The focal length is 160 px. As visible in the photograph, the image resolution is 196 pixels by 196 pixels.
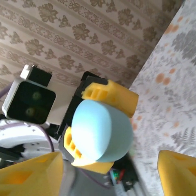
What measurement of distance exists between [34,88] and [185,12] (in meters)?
0.63

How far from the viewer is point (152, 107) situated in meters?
0.54

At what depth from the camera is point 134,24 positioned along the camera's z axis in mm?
673

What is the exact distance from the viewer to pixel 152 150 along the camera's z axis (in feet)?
1.56

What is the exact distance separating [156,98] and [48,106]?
0.44 m

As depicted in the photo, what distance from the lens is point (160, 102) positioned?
0.52 metres

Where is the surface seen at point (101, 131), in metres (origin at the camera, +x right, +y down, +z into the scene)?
(0.002, 0.022, 0.103)

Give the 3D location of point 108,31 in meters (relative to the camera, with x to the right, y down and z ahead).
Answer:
(0.046, -0.279, 0.672)

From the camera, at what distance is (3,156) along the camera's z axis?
44.6 cm

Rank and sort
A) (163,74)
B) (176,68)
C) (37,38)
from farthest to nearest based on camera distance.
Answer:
(37,38) > (163,74) > (176,68)

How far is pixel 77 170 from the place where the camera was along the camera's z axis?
0.90 meters

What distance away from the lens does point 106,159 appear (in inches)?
4.11

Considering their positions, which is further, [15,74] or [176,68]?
[15,74]

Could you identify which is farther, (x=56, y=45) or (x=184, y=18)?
(x=56, y=45)

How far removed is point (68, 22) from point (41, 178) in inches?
25.95

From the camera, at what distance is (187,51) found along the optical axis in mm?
489

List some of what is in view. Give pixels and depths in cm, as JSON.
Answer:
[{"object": "case", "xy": [101, 130], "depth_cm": 10.3}]
